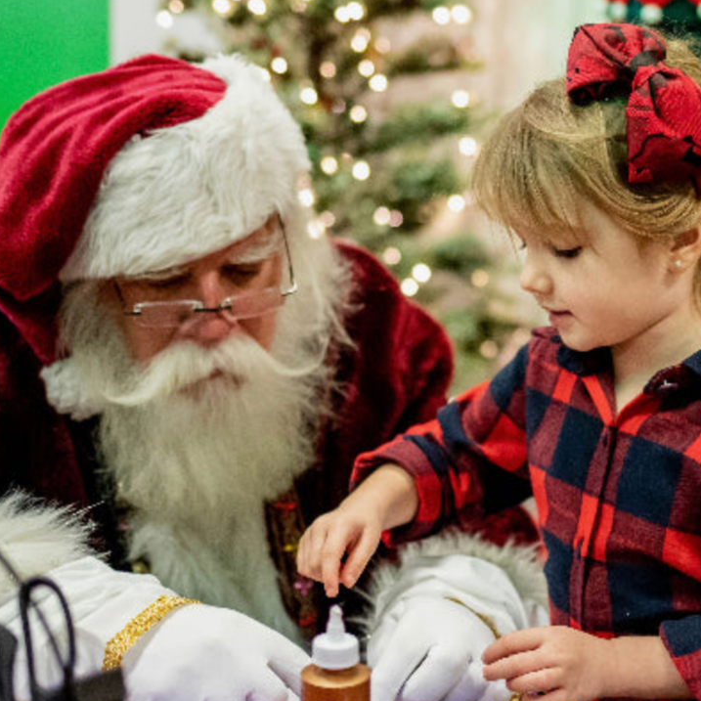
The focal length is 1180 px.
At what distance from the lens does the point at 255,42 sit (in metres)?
3.28

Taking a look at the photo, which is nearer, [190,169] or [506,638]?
[506,638]

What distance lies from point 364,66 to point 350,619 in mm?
2009

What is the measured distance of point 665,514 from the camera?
1139mm

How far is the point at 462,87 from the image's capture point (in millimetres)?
4439

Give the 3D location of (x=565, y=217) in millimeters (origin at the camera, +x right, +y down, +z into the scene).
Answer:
(198, -122, 1095)

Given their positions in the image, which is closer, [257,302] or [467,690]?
[467,690]

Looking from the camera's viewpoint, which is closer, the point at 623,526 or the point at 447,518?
the point at 623,526

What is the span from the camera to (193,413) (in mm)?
1642

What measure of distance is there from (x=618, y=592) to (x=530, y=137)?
46 cm

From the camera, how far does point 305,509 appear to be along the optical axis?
175 cm

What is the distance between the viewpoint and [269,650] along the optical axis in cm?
112

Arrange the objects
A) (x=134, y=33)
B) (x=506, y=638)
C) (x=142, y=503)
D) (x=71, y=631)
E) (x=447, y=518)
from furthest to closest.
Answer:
(x=134, y=33) → (x=142, y=503) → (x=447, y=518) → (x=506, y=638) → (x=71, y=631)

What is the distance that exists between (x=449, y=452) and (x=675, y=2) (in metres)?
1.25

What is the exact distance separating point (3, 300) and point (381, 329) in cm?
58

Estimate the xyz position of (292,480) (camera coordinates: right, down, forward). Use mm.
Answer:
(-85, 192, 1728)

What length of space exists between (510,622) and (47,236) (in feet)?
2.40

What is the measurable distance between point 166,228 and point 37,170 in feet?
0.57

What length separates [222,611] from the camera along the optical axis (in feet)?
3.78

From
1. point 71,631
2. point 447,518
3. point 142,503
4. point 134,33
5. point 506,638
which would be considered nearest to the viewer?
point 71,631

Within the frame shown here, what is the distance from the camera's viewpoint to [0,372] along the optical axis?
1.56 metres

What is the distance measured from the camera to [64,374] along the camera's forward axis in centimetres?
157

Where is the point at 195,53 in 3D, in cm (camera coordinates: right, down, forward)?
(-41, -78, 312)
